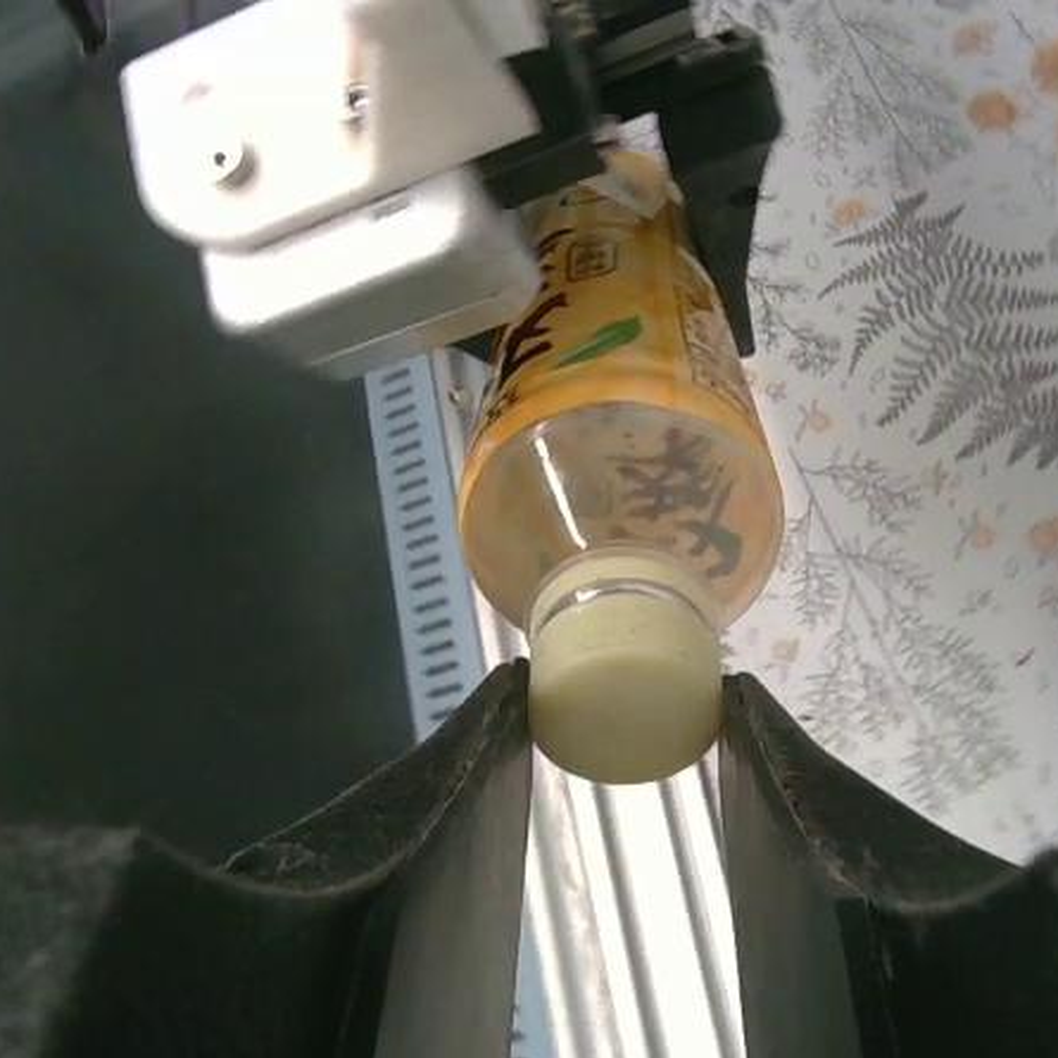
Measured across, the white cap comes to 2.8 cm.
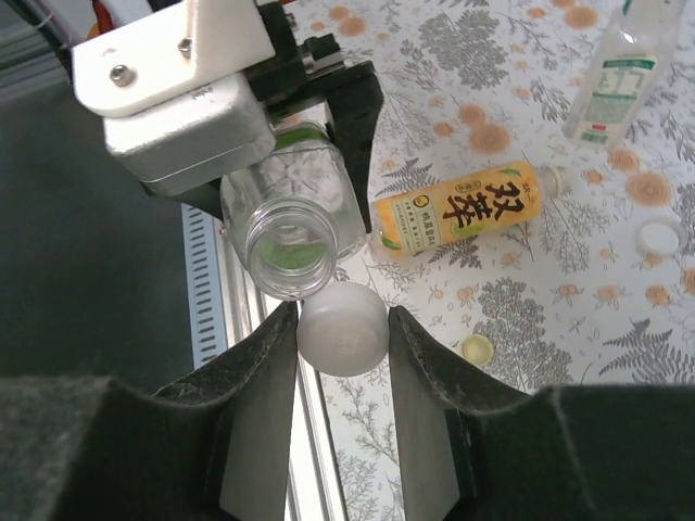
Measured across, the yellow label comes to 5.5 cm.
